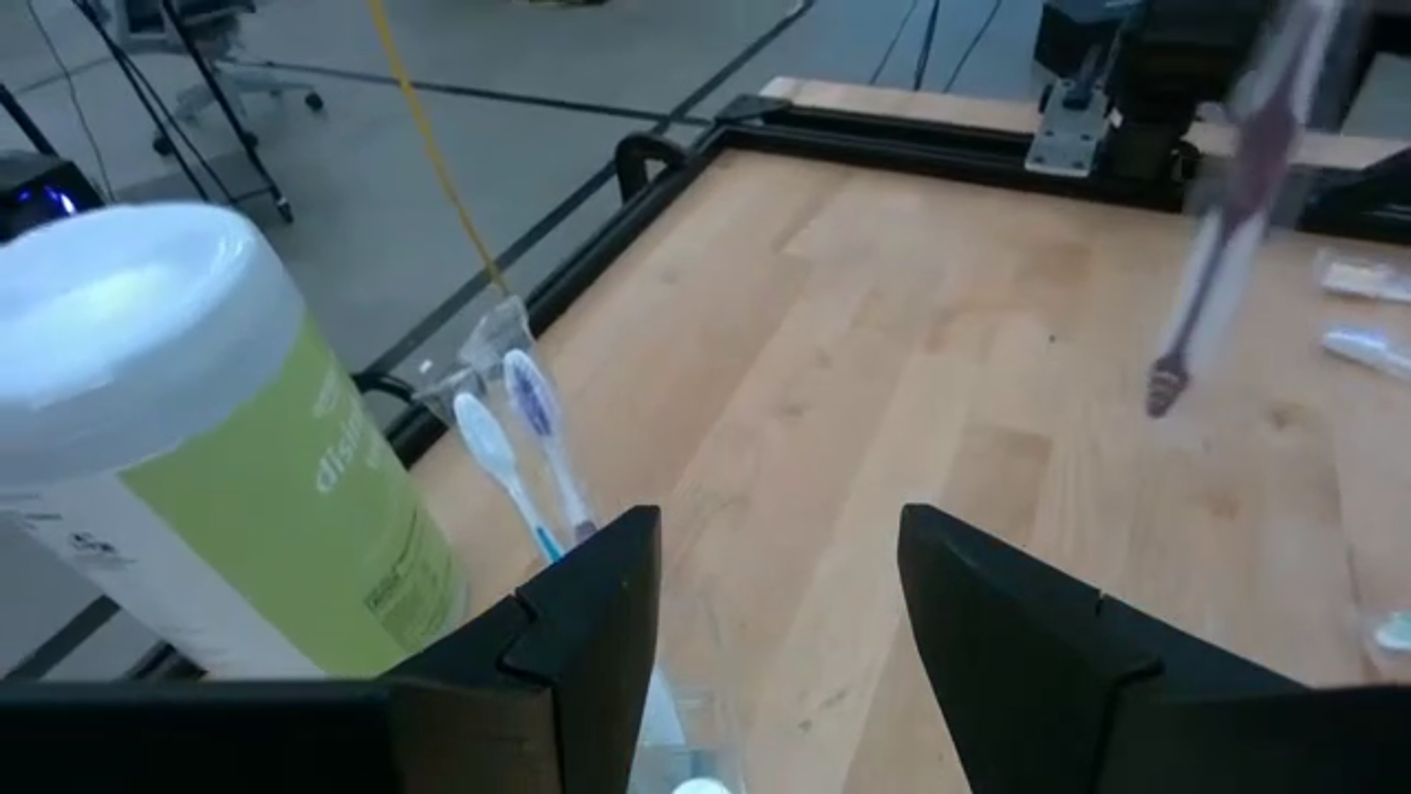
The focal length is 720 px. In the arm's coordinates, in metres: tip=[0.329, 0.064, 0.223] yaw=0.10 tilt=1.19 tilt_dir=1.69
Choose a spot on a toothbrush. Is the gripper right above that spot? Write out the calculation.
Toothbrush: pixel (481, 433)
Where the gripper would land: below the image
Error right in the image: about -0.092 m
Error up in the image: about 0.106 m
Image right, in the arm's axes = (cos(yaw), sin(yaw)) = (cos(0.10), sin(0.10)) = (0.995, 0.100)
Image up, in the arm's axes = (-sin(yaw), cos(yaw)) = (-0.100, 0.995)
Move = error right * image right + error up * image up = -0.092 * (0.995, 0.100) + 0.106 * (-0.100, 0.995) = (-0.102, 0.096) m
Target = tip + move = (0.329, 0.064) + (-0.102, 0.096) = (0.227, 0.160) m
Distance to move = sqrt((-0.102)^2 + 0.096^2) = 0.140 m
Lined up (within 0.02 m)? 0.140 >= 0.02, so no
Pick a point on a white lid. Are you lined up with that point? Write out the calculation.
White lid: pixel (148, 296)
Where the gripper would land: below the image
Error right in the image: about -0.175 m
Error up in the image: about 0.107 m
Image right, in the arm's axes = (cos(yaw), sin(yaw)) = (cos(0.10), sin(0.10)) = (0.995, 0.100)
Image up, in the arm's axes = (-sin(yaw), cos(yaw)) = (-0.100, 0.995)
Move = error right * image right + error up * image up = -0.175 * (0.995, 0.100) + 0.107 * (-0.100, 0.995) = (-0.185, 0.089) m
Target = tip + move = (0.329, 0.064) + (-0.185, 0.089) = (0.144, 0.153) m
Distance to move = sqrt((-0.185)^2 + 0.089^2) = 0.205 m
Lined up (within 0.02 m)? 0.205 >= 0.02, so no
